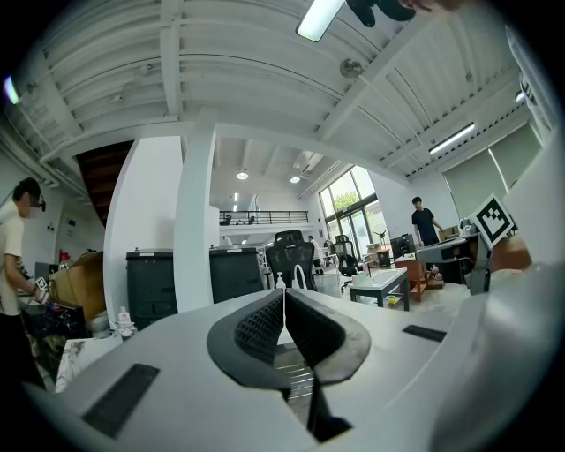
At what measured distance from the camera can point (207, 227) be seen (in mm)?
1010

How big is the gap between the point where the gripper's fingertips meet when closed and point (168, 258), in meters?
1.28

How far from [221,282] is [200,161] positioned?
1054 millimetres

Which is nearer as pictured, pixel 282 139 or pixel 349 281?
pixel 282 139

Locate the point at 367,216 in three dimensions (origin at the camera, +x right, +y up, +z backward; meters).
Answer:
(3.573, 0.353, -5.116)

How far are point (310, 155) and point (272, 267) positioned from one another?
5.63 meters

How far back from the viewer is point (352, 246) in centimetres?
260.3

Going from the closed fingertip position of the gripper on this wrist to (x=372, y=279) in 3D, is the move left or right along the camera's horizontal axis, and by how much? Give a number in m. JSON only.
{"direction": "right", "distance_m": 1.051}

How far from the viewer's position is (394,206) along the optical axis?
13.236 feet

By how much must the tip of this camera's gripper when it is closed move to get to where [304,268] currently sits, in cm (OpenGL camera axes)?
(22.1, -43.4, -132.1)

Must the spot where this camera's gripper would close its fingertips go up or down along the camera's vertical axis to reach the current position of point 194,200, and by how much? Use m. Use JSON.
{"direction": "up", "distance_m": 0.233}

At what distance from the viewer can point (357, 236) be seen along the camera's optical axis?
17.758 ft

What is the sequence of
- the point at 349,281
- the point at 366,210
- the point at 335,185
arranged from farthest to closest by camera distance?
1. the point at 335,185
2. the point at 366,210
3. the point at 349,281

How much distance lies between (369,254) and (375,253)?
234 mm

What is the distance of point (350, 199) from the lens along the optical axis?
5.69 m

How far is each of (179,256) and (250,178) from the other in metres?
6.32

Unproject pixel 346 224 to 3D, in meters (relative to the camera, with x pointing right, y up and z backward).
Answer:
(2.909, 0.016, -5.827)

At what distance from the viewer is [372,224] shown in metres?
4.91

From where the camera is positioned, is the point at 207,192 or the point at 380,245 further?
the point at 380,245

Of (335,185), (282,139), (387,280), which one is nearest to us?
(387,280)

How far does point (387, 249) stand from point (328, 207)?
3.40 metres

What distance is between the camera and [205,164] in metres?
0.97

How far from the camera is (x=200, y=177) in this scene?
93.0cm

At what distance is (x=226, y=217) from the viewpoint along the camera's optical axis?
6.20 metres

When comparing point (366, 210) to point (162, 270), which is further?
point (366, 210)

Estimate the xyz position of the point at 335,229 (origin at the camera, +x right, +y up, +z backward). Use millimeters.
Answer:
(2496, -195, -6108)

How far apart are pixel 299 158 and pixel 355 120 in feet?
13.97
